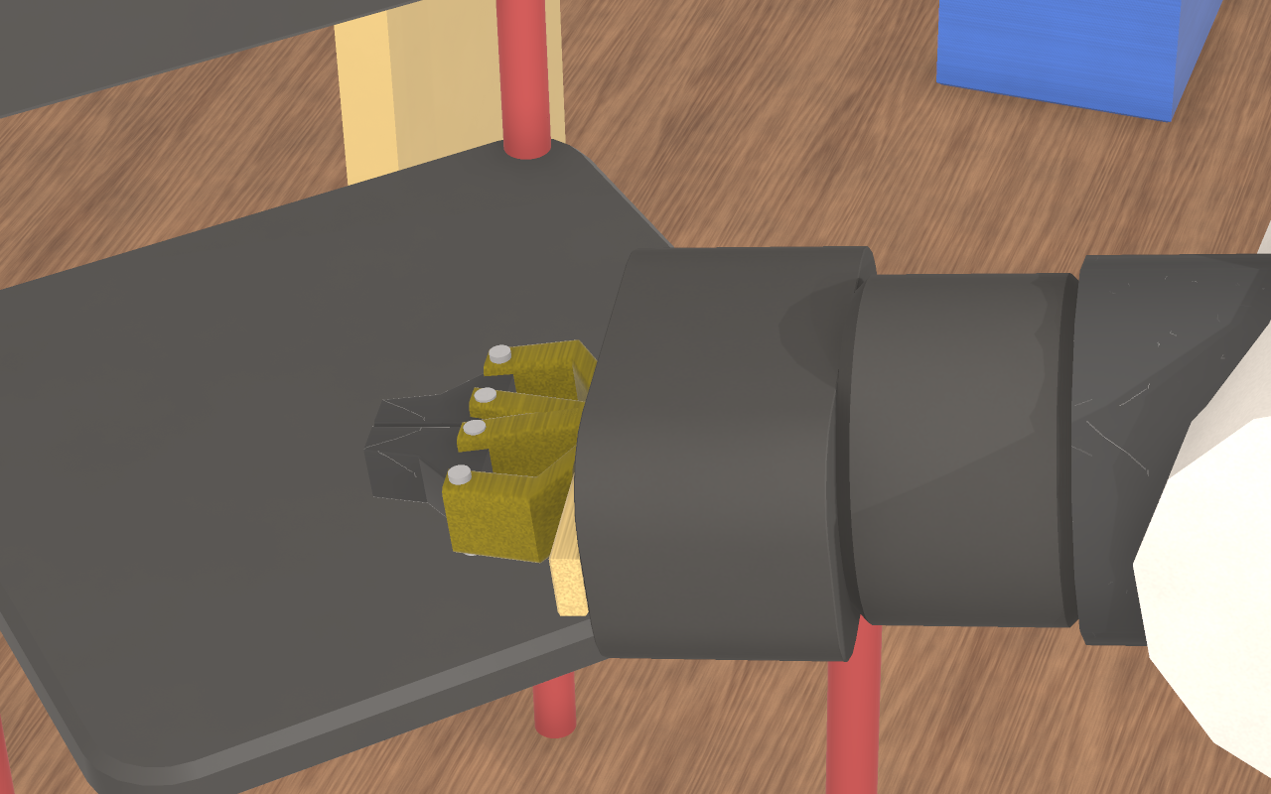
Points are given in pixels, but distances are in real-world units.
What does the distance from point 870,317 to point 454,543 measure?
0.095 m

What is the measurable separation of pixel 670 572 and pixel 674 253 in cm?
7.7

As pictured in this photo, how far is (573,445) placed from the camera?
682mm

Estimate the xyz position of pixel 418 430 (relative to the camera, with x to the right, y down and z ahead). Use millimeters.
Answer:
(-44, 7, 690)

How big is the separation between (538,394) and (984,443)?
0.109 m

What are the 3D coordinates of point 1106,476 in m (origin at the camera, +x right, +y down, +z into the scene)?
(0.087, 0.015, 0.630)

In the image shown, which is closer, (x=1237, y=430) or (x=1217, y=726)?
(x=1237, y=430)

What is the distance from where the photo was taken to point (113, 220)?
277.2 cm

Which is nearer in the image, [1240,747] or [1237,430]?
[1237,430]

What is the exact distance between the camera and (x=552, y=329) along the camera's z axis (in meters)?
1.859

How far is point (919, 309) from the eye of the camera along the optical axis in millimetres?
653

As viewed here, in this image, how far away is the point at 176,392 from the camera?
1821 millimetres

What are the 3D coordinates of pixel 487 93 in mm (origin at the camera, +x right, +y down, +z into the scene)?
(-97, -199, 2235)

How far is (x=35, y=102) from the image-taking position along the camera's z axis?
182.7 centimetres

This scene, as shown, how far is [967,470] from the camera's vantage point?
0.638m

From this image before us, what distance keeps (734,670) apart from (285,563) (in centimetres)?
67.0

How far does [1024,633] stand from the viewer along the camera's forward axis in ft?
7.695

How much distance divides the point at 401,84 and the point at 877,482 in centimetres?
147.2

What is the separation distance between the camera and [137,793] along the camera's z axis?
1.594 m

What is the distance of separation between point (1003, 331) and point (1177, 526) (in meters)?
0.053
